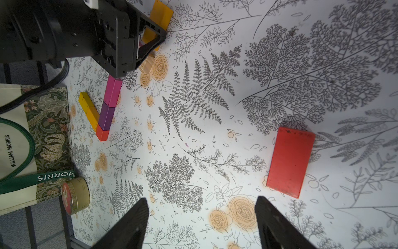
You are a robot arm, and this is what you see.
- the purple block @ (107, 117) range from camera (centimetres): 32
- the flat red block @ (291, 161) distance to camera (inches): 5
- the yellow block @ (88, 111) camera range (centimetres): 36
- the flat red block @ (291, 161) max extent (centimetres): 6
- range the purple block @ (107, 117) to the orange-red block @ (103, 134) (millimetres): 44
